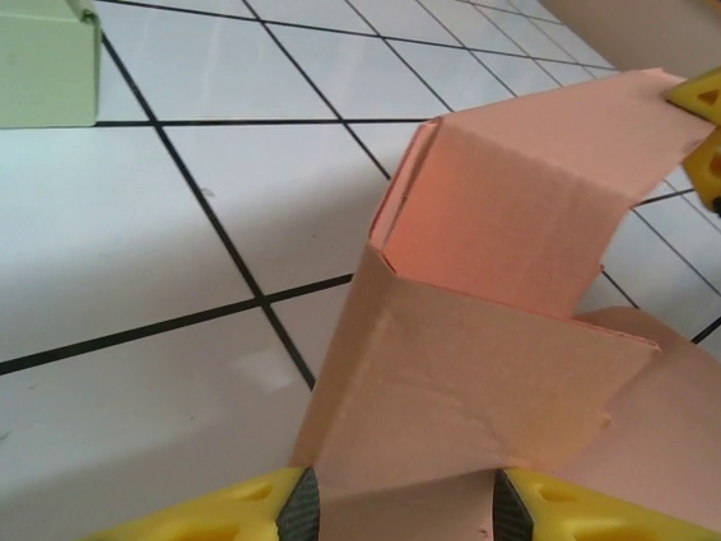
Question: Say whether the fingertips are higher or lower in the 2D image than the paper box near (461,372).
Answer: lower

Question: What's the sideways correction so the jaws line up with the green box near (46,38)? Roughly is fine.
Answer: left: 12 centimetres

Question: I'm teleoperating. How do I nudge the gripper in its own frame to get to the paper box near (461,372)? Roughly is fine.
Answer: right: 1 centimetre / up: 3 centimetres / back: 1 centimetre

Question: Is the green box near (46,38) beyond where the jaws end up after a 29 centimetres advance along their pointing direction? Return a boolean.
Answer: false

